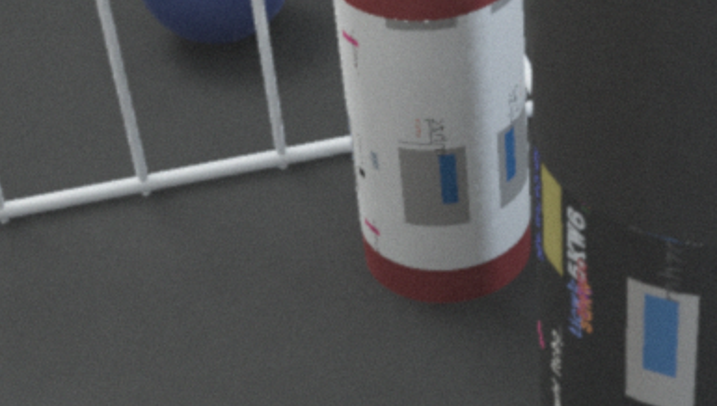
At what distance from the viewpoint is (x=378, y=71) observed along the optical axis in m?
0.47

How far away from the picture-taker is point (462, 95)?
47.2 cm

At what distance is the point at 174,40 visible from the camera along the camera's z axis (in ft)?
2.21

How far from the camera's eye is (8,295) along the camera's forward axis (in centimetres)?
55.0

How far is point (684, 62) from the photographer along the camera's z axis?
0.901 ft

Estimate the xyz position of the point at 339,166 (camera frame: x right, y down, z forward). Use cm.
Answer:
(-0.7, -1.4, 59.0)

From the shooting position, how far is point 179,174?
1.921 ft

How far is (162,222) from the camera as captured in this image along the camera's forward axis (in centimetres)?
57.4

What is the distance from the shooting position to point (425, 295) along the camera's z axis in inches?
20.59

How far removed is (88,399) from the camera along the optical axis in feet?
1.66
